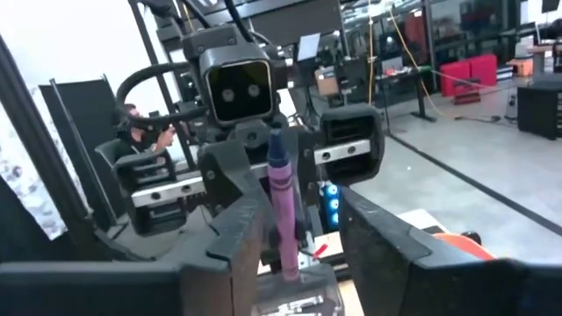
> I'm aiming for the purple crayon at 279,172: left or right from here?
[A] left
[B] right
A
> If we only count the gripper's forward direction, how far is the purple crayon at 279,172 from the fingertips, in centimetres?
0.9 centimetres
> How far is the purple crayon at 279,172 displaced vertically from the end effector's aim, in the end effector frame, in centimetres?
Up by 0.9 centimetres
